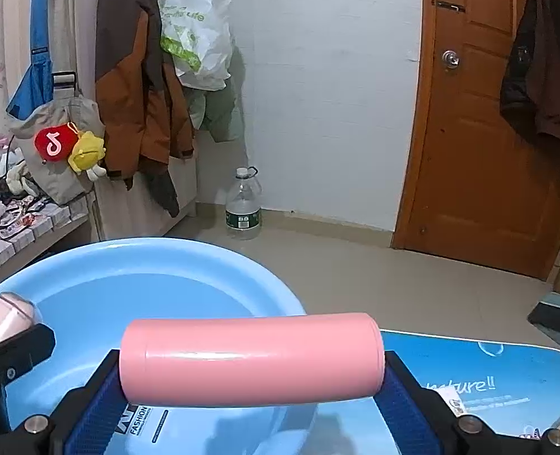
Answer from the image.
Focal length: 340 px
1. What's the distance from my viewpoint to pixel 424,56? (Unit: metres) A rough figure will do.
1.18 m
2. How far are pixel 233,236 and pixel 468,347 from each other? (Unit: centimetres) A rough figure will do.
136 cm
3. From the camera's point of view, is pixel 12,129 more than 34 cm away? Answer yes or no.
yes
